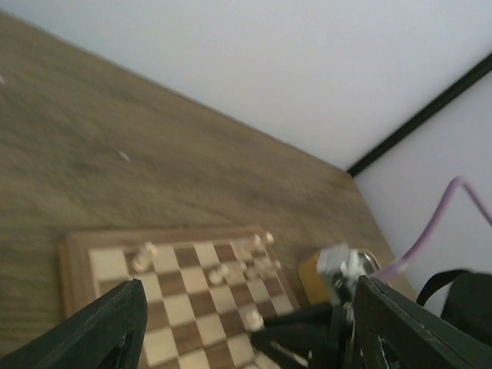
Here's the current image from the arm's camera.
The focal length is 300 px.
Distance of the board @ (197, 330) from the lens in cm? ~32.0 cm
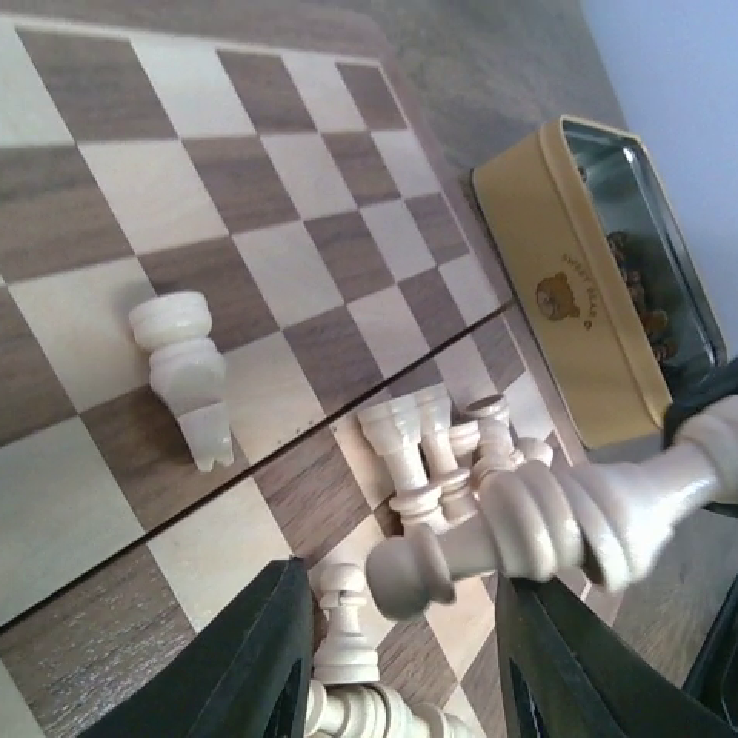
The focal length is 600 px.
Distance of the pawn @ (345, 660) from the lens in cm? ~13.7 cm
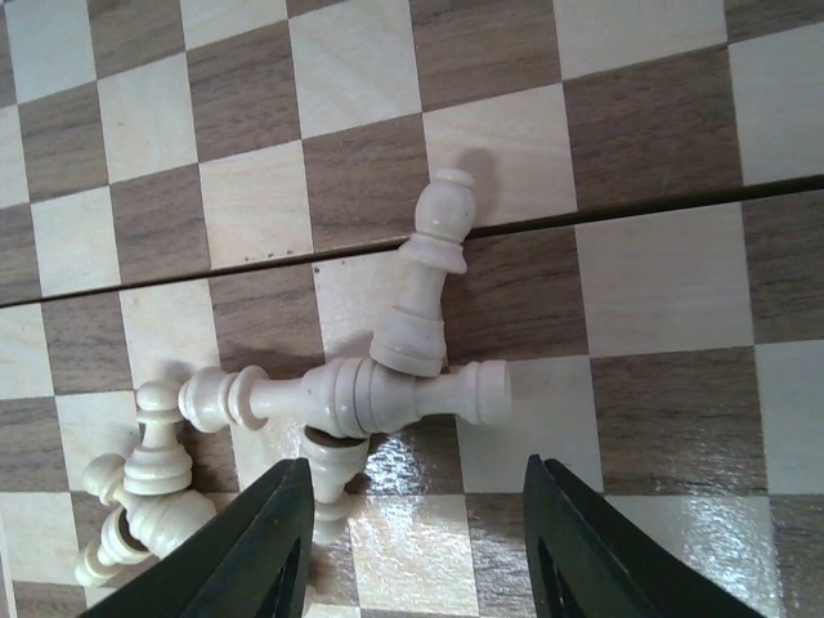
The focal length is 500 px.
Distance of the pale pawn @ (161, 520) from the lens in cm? ~12.5 cm
